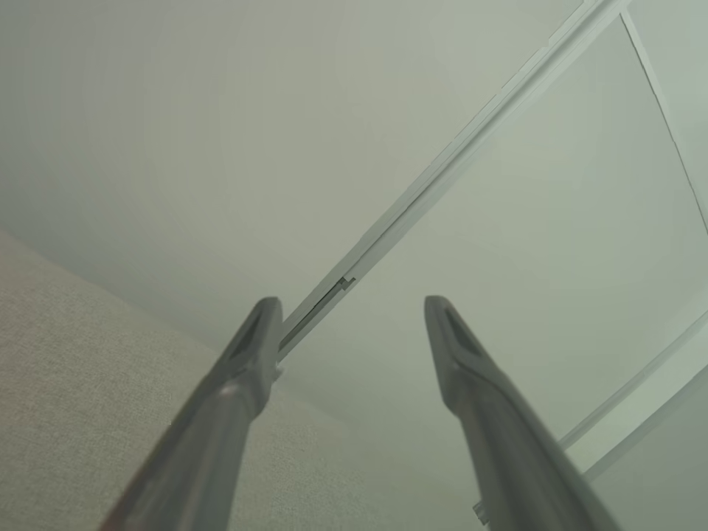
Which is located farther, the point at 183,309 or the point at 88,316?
the point at 183,309

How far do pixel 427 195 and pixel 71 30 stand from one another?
2.030 feet

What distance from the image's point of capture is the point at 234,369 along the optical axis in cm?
7.8

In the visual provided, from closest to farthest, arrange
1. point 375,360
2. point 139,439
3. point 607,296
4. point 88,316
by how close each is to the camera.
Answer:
1. point 139,439
2. point 88,316
3. point 375,360
4. point 607,296

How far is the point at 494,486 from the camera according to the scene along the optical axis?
0.195 ft

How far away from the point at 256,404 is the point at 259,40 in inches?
24.74

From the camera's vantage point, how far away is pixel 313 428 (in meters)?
0.458

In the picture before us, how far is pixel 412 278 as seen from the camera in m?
0.812

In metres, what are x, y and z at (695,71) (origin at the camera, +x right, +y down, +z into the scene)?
(0.758, -0.433, 0.771)

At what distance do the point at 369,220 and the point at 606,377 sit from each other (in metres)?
0.976

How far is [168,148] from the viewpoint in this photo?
0.589 meters

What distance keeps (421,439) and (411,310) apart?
435mm

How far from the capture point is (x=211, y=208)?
64.0 centimetres

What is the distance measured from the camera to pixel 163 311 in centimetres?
68.3

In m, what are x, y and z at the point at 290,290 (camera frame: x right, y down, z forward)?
(-0.128, 0.052, 0.741)

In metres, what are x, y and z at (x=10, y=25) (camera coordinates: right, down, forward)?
(-0.463, -0.325, 0.480)

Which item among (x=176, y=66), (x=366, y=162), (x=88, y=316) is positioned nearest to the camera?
(x=88, y=316)

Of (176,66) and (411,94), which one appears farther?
(411,94)

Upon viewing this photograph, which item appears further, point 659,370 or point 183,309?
point 659,370

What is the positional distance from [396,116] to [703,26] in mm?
715

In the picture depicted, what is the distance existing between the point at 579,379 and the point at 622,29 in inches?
36.33

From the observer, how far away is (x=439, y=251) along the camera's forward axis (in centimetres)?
80.3

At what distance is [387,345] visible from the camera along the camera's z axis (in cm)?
86.7
